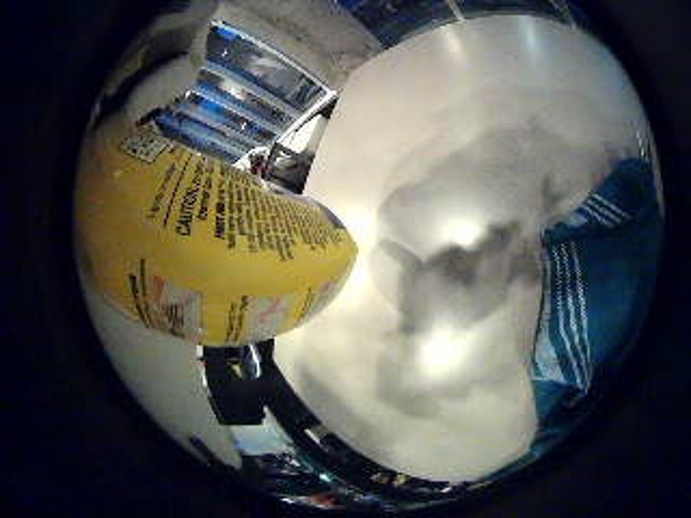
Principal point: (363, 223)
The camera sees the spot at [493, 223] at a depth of 13 centimeters.
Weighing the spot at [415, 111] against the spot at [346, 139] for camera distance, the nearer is the spot at [415, 111].
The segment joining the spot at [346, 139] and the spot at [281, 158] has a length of 211 centimeters.
